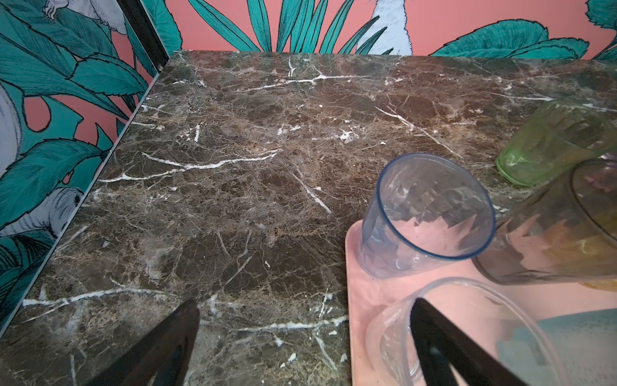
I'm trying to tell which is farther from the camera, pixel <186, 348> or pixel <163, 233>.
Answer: Pixel <163, 233> is more distant.
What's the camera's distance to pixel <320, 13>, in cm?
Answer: Around 45.8 cm.
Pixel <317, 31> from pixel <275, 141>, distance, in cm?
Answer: Looks like 28.3 cm.
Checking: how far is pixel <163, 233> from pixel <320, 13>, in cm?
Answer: They're about 48.8 cm apart.
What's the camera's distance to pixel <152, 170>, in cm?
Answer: Approximately 35.1 cm.
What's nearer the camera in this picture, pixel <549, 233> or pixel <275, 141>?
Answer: Pixel <549, 233>, I think.
